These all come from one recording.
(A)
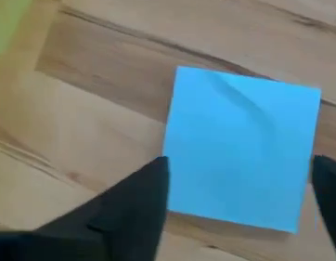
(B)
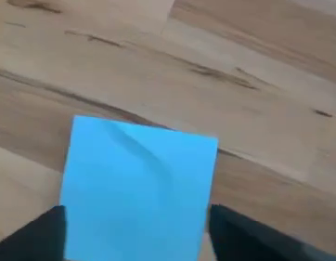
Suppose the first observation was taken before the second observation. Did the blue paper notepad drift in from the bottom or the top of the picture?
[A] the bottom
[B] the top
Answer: B
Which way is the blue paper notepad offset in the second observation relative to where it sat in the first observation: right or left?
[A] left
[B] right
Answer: A
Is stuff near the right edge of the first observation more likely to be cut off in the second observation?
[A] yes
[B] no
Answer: B
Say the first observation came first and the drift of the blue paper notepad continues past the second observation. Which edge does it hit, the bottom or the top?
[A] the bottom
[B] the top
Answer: A
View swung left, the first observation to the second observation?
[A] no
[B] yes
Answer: A
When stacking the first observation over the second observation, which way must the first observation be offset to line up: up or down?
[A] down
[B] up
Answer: A
